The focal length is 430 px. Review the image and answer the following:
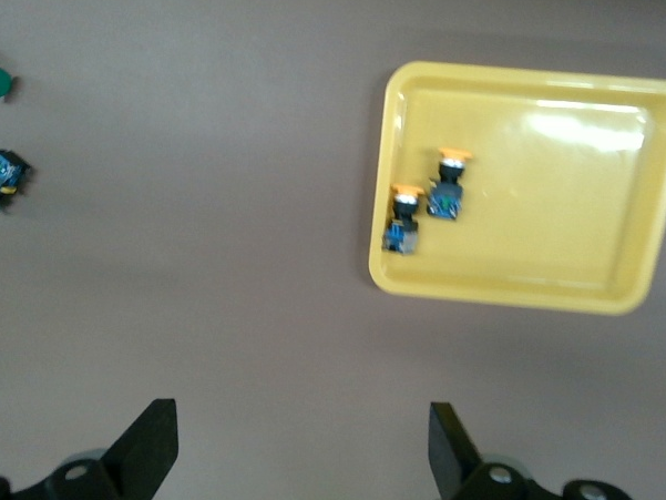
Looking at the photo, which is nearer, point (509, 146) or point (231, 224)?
point (509, 146)

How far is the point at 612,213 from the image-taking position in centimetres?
51.2

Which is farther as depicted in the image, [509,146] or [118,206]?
[118,206]

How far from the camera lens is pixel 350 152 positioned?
51.7 cm

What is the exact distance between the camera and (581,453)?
1.896ft

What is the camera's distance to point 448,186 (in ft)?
1.607

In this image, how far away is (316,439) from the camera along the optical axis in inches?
23.63

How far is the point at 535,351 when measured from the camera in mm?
553

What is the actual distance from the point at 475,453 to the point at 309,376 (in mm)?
486

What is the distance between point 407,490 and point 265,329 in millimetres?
312

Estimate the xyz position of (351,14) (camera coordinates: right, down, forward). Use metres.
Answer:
(0.021, -0.265, 0.485)

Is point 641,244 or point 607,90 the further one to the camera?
point 641,244

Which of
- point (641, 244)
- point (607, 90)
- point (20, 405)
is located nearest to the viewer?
point (607, 90)

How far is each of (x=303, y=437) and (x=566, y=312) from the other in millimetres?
392

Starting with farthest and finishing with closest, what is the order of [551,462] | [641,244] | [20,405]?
[20,405]
[551,462]
[641,244]

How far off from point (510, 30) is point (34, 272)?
669 mm

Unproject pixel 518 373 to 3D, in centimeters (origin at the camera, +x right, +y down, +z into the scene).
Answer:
(24.4, 16.3, 56.0)

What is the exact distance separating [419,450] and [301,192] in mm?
391

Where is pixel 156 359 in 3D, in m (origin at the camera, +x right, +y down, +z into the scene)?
(-0.244, 0.152, 0.591)

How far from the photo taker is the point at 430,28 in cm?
48.2

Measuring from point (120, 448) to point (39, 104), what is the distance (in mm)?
563

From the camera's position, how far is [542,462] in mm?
584

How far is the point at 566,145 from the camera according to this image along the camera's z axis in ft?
1.636
